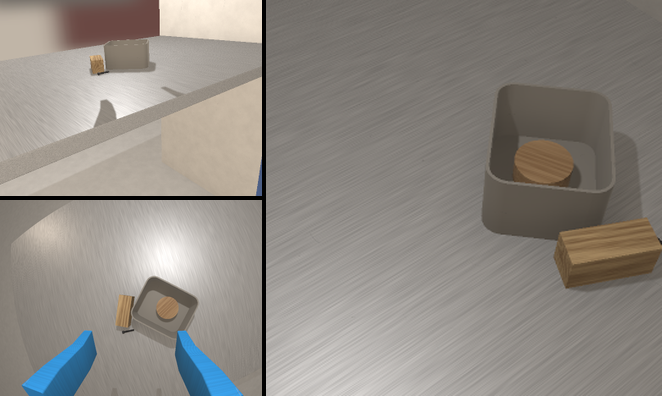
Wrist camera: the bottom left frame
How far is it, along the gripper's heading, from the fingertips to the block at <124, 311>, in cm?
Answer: Ignoring sideways offset, the block at <124, 311> is ahead of the fingertips along the gripper's axis by 23.5 cm.
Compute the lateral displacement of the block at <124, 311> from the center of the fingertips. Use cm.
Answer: To line the gripper up with the block at <124, 311>, it needs to move 4.3 cm to the left.
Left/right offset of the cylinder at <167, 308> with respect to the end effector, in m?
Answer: To be in line with the cylinder at <167, 308>, the fingertips should slide 0.060 m to the right.
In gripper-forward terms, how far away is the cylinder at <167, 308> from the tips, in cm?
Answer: The along-axis distance from the fingertips to the cylinder at <167, 308> works out to 23.7 cm.
